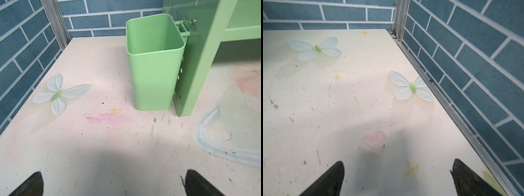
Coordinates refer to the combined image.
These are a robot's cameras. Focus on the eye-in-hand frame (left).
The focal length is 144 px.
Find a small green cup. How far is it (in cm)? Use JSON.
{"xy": [154, 58], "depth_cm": 16.2}
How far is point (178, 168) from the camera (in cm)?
17.5
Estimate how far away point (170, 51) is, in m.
0.152
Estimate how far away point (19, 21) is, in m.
0.342
